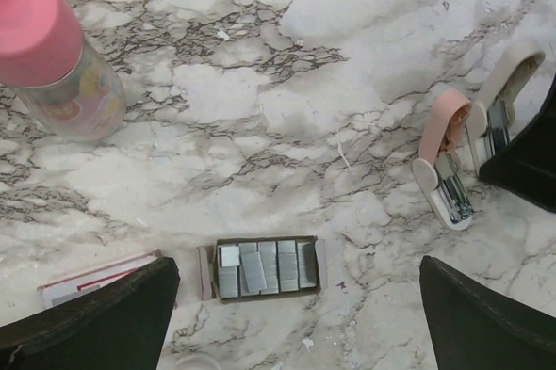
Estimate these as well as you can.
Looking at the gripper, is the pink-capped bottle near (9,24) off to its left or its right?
left

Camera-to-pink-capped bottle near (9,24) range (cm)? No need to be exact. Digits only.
14

